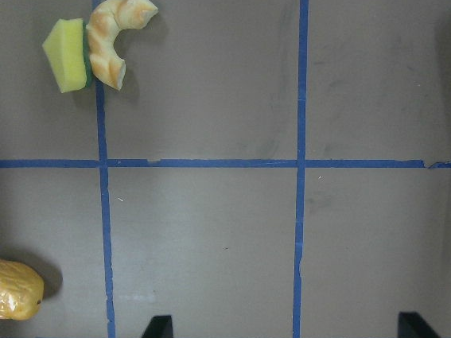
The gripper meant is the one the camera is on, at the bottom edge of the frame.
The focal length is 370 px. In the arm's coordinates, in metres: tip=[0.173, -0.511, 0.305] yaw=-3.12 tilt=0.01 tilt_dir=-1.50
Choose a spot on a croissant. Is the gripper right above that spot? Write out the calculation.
Croissant: pixel (115, 33)
Where the gripper would land: (266, 214)
Error right in the image ≈ -0.168 m
Error up in the image ≈ 0.214 m
Image right, in the arm's axes = (cos(yaw), sin(yaw)) = (cos(-3.12), sin(-3.12)) = (-1.000, -0.022)
Image up, in the arm's axes = (-sin(yaw), cos(yaw)) = (0.022, -1.000)
Move = error right × image right + error up × image up = -0.168 × (-1.000, -0.022) + 0.214 × (0.022, -1.000) = (0.173, -0.210) m
Goal = tip + move = (0.173, -0.511) + (0.173, -0.210) = (0.346, -0.721) m
Length of the move = √(0.173² + (-0.210)²) = 0.272 m
Lined up (within 0.02 m)? 0.272 ≥ 0.02, so no
